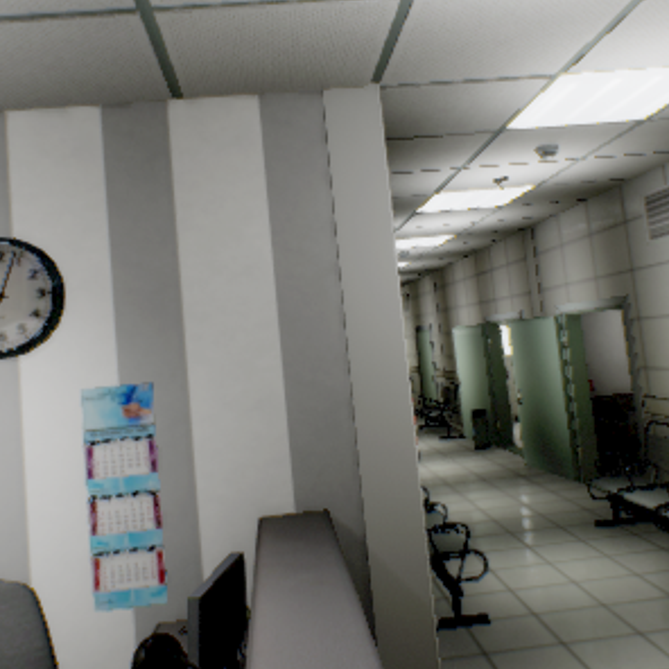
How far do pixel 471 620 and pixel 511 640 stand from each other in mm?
363

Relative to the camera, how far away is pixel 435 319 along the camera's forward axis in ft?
52.5

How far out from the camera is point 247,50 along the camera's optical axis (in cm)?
304

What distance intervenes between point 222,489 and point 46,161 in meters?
1.84

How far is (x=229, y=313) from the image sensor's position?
3.60 meters

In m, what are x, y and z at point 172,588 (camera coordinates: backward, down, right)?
(-3.56, 1.19, -0.77)

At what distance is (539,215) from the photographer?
8788mm

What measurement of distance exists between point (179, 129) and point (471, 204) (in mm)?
4520

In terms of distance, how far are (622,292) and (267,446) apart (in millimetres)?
5214

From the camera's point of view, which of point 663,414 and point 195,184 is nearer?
point 195,184

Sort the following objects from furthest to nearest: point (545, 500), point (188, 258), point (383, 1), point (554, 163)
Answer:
point (545, 500)
point (554, 163)
point (188, 258)
point (383, 1)

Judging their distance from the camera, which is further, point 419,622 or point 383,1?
point 419,622

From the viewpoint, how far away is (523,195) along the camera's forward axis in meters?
7.29

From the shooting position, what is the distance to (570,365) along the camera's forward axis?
9.04m

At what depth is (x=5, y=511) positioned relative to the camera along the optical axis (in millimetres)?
3494

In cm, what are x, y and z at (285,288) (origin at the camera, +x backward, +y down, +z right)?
(-362, -25, -25)

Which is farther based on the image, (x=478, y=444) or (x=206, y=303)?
(x=478, y=444)

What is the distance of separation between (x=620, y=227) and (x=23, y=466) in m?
6.12

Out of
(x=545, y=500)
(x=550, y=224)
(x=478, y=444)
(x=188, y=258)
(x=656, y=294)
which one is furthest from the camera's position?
(x=478, y=444)

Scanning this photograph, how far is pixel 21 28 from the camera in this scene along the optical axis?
2.63m

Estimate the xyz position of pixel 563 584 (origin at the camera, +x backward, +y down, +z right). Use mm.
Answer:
(-5758, 1876, 1746)

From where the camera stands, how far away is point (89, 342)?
3.54 meters

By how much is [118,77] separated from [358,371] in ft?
5.89
